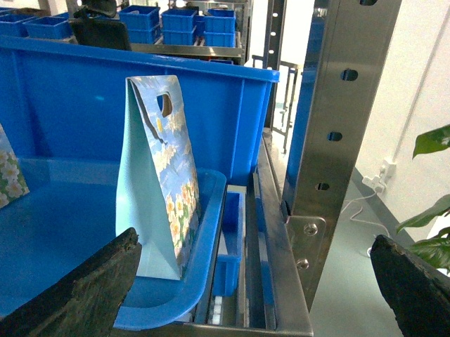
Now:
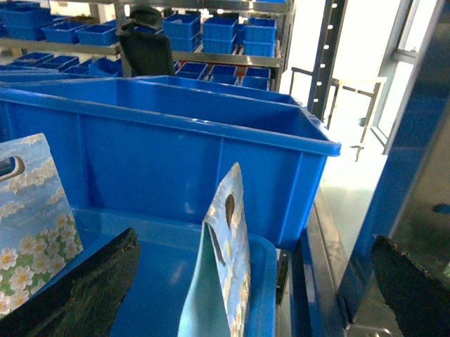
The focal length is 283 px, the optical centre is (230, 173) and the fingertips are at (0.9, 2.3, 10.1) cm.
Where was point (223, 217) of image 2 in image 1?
[153, 95]
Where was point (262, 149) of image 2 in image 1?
[206, 81]
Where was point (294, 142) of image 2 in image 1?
[235, 69]
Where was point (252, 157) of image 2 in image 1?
[197, 89]
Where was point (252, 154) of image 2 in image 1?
[197, 86]
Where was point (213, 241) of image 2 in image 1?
[137, 98]
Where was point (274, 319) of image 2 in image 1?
[219, 221]
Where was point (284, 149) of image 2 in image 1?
[226, 79]
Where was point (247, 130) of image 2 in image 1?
[190, 61]
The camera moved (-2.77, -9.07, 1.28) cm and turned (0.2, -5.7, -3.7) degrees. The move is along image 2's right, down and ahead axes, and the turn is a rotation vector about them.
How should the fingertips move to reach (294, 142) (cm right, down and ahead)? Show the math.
In image 1: (235, 69)
Lens distortion: small
With the camera's turn undone = (235, 69) rotated by (-0.2, 5.7, 3.7) degrees = (270, 71)
Shift in y = 71 - 142 = -71 px
Pixels from centre = 71 - 173 = -102 px
Depth = (focal length * move down - pixels from centre * move ahead) / shift = (283 * (-9.07) - (-102) * 1.28) / (-71) = (-2566.81 - (-130.56)) / (-71) = -2436.25 / (-71) = 34.3 cm
Right of the camera = (x - centre x) * depth / focal length = (294 - 230) * 34.3 / 283 = 7.8 cm
Down from the camera = (y - centre y) * depth / focal length = (142 - 173) * 34.3 / 283 = -3.8 cm
Offset = (right, down, depth) - fingertips = (7.8, -3.8, 34.3) - (0.9, 2.3, 10.1) = (6.9, -6.1, 24.2) cm
If I closed now, would that point be between the fingertips? no
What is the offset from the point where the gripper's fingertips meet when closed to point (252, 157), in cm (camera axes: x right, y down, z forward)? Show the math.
In image 1: (197, 89)
Lens distortion: small
With the camera's turn undone = (197, 89) rotated by (-0.2, 5.7, 3.7) degrees = (231, 90)
Shift in y = 90 - 157 = -67 px
Pixels from centre = 90 - 173 = -83 px
Depth = (focal length * move down - pixels from centre * move ahead) / shift = (283 * (-9.07) - (-83) * 1.28) / (-67) = (-2566.81 - (-106.24)) / (-67) = -2460.57 / (-67) = 36.7 cm
Right of the camera = (x - centre x) * depth / focal length = (252 - 230) * 36.7 / 283 = 2.9 cm
Down from the camera = (y - centre y) * depth / focal length = (157 - 173) * 36.7 / 283 = -2.1 cm
Offset = (right, down, depth) - fingertips = (2.9, -2.1, 36.7) - (0.9, 2.3, 10.1) = (2.0, -4.4, 26.6) cm
If I closed now, would that point be between the fingertips? no
